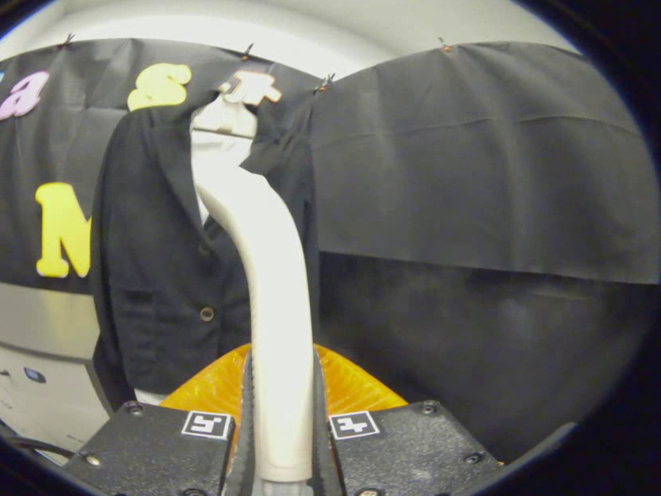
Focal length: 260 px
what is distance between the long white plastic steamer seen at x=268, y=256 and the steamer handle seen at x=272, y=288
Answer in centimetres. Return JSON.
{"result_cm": 1.8}
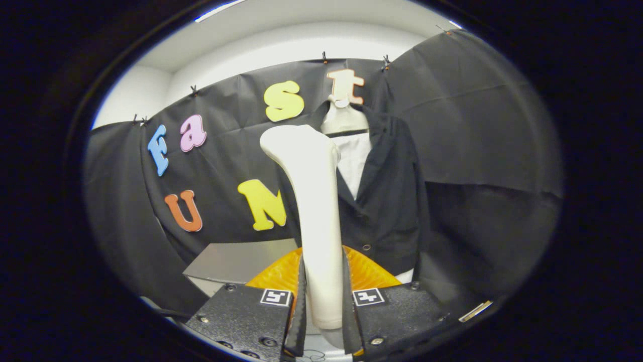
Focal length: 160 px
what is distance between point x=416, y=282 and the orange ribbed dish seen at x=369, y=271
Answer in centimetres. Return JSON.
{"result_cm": 3.6}
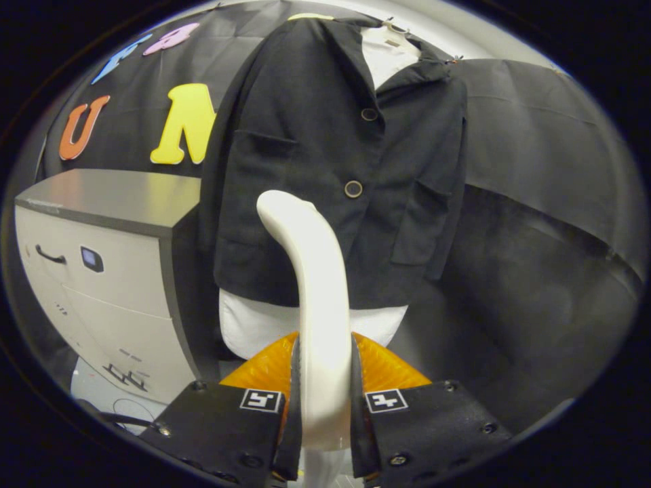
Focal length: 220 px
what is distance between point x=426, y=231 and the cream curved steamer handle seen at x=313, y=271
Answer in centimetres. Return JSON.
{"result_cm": 25.9}
